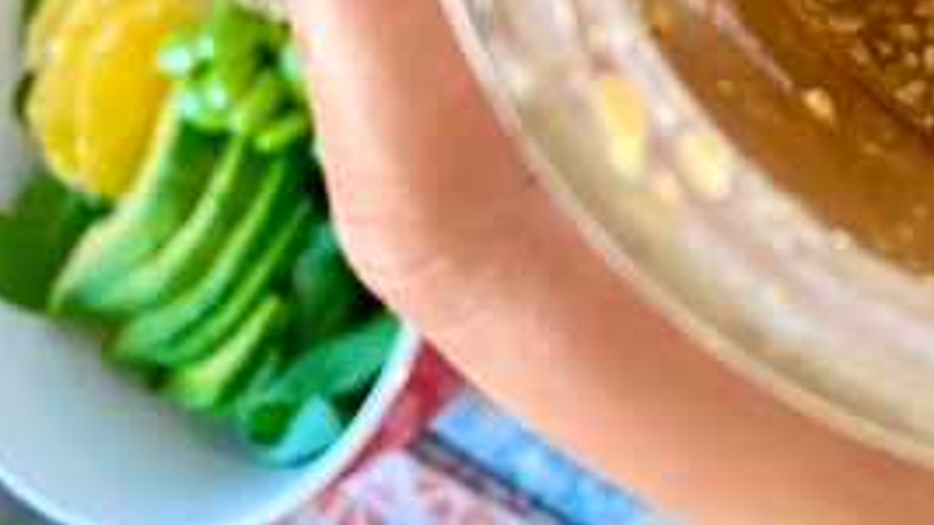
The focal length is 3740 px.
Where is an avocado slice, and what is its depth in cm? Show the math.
Position in the image: (138, 215)
Endpoints: (64, 313), (204, 134)
Apparent size = sqrt((204 - 64)^2 + (313 - 134)^2) = 227 px
Physical size: about 4.5 cm
Distance from the camera = focal length * physical size / apparent size = 3740 * 4.5 / 227 = 74.1 cm
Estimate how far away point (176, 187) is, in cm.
74.1
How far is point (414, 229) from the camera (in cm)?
54.7
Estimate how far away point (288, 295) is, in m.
0.743
